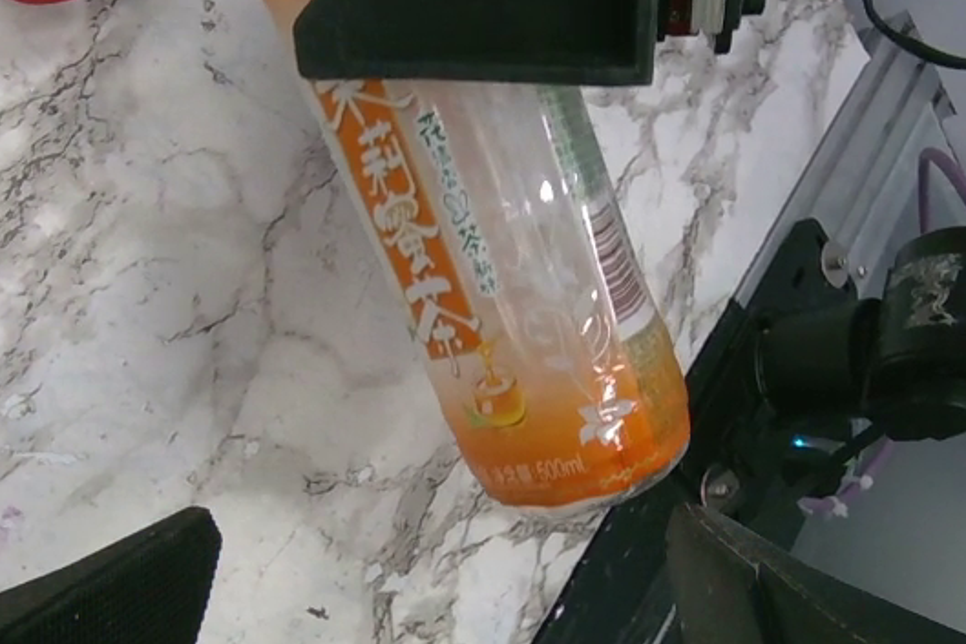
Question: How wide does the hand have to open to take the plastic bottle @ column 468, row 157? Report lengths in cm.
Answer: 5.8 cm

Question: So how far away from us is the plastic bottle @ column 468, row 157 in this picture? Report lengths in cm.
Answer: 18.1 cm

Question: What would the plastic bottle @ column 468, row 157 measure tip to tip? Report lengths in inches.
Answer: 4.3 in

